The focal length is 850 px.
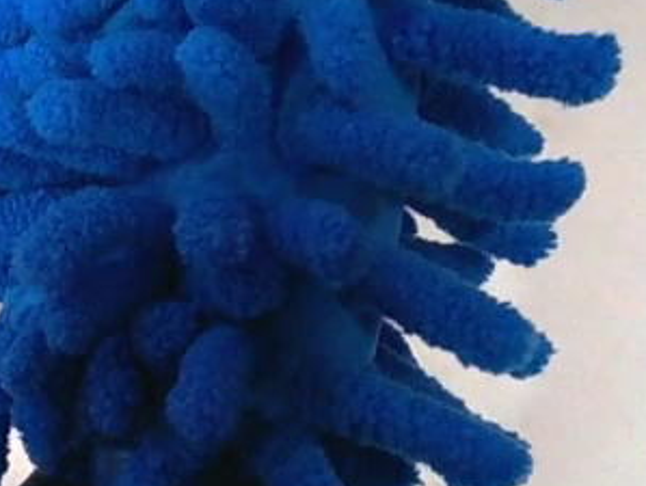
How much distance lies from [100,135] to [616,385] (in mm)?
213

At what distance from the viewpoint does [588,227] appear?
281 millimetres

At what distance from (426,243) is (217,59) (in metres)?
0.039

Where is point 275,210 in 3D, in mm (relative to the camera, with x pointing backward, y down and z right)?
(-95, -3, -5)

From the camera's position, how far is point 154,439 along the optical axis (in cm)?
9.6

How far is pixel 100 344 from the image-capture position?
9.6 centimetres

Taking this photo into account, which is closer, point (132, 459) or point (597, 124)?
point (132, 459)

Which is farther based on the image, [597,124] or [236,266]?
[597,124]

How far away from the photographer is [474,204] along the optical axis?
102 millimetres

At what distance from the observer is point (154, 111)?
9.4 centimetres

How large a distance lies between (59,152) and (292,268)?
0.099 ft

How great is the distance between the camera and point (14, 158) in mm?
101

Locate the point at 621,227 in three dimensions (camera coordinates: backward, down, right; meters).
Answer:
(-0.279, -0.004, 0.090)

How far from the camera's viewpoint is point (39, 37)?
0.100 metres

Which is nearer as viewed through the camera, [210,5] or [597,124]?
[210,5]

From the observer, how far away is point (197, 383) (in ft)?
0.296

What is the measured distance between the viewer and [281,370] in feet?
0.318

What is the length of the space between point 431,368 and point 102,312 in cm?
19.8

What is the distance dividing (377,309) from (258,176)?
0.021m

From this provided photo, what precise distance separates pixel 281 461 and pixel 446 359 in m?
0.188

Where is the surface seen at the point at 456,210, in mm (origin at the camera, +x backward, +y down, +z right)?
(-104, -4, 15)
